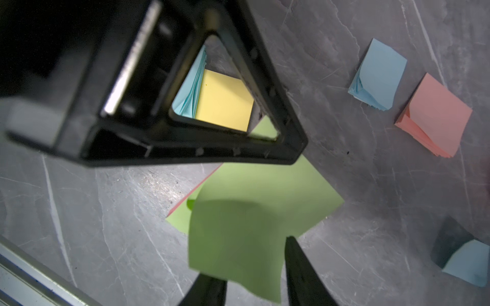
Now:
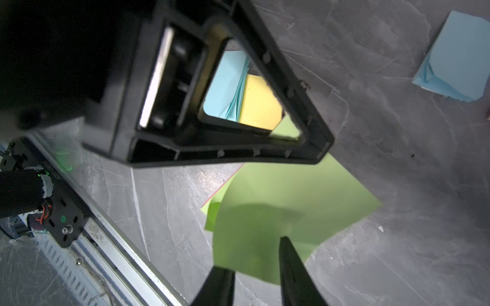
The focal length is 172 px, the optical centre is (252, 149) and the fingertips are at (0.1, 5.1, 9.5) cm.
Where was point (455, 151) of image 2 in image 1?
[375, 149]
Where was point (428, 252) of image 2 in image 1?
[358, 230]
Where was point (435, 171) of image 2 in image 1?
[363, 165]
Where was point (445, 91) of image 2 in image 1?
[369, 101]
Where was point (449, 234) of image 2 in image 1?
[371, 214]
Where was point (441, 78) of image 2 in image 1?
[367, 91]
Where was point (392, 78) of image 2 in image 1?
[333, 87]
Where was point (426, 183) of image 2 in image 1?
[357, 174]
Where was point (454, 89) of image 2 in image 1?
[375, 100]
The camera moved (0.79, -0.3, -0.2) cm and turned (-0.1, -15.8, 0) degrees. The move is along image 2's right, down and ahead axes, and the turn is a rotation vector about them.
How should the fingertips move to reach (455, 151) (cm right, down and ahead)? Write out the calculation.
Match in image 1: (375, 149)
Lens distortion: small, but non-square pixels can throw off triangulation
Depth ≈ 16.8 cm
Right of the camera = (x − centre x) × depth ÷ focal length = (455 − 252) × 16.8 ÷ 172 = 19.8 cm
Down from the camera = (y − centre y) × depth ÷ focal length = (151 − 149) × 16.8 ÷ 172 = 0.2 cm
Offset = (right, down, depth) − fingertips = (19.8, 0.2, 16.8) − (0.1, 5.1, 9.5) = (19.7, -4.9, 7.3) cm
If I closed now, would that point be between the fingertips? no
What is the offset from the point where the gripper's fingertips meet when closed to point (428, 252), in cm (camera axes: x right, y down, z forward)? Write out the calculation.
Match in image 1: (358, 230)
Lens distortion: small, but non-square pixels can throw off triangulation
Depth ≈ 17.2 cm
Right of the camera ≈ 17.6 cm
Down from the camera ≈ 9.7 cm
Offset = (right, down, depth) − fingertips = (17.6, 9.7, 17.2) − (0.1, 5.1, 9.5) = (17.5, 4.6, 7.7) cm
If I closed now, would that point be between the fingertips? no
